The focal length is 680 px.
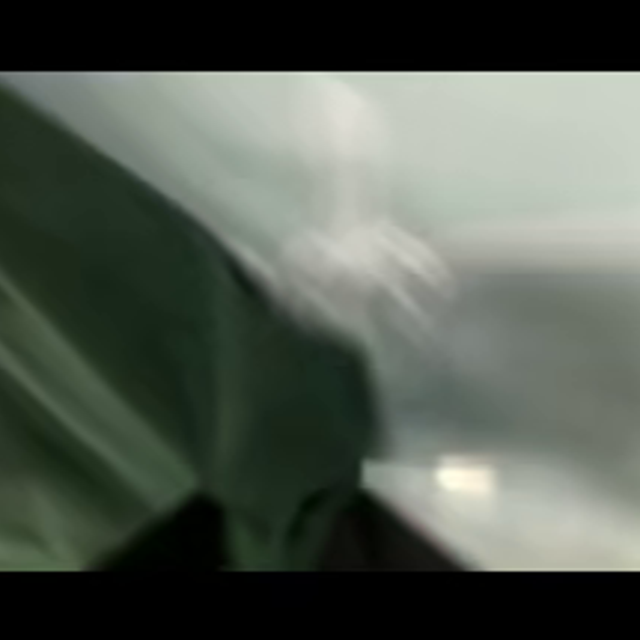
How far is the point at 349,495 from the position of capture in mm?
171

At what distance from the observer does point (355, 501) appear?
0.166m

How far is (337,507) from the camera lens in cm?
16.9

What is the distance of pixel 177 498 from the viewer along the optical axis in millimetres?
266

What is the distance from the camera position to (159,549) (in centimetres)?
13.4
